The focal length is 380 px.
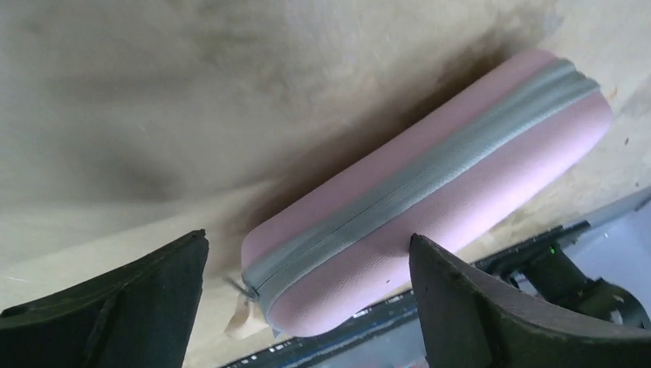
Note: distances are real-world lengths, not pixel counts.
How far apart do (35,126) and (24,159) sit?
13mm

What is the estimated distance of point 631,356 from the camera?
45mm

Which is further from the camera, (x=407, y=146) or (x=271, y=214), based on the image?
(x=271, y=214)

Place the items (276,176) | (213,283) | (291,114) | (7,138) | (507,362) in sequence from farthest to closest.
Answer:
1. (213,283)
2. (276,176)
3. (291,114)
4. (7,138)
5. (507,362)

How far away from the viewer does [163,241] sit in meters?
0.172

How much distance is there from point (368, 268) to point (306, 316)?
33 millimetres

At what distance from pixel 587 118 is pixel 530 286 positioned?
0.474 m

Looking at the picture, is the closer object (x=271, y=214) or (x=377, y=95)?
(x=377, y=95)

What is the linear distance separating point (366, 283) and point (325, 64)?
0.090 metres

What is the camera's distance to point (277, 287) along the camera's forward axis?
0.503 ft

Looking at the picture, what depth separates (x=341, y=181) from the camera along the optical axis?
0.163 metres

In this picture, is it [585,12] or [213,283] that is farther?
[213,283]

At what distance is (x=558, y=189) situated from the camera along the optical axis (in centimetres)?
38.5

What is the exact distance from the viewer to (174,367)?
117 mm

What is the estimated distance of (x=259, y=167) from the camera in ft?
0.535

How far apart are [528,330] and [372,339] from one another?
469mm

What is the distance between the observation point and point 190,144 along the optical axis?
0.137 metres

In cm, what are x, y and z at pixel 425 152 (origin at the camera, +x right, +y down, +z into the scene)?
(4.1, -1.3, 15.4)

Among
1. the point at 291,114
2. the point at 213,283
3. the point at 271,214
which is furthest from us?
the point at 213,283

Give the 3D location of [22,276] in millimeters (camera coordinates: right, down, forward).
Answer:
(-121, 37, 150)

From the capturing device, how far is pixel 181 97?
4.77 inches

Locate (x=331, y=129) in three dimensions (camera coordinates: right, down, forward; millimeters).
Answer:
(2, -24, 164)

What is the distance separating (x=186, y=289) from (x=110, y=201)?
0.048m
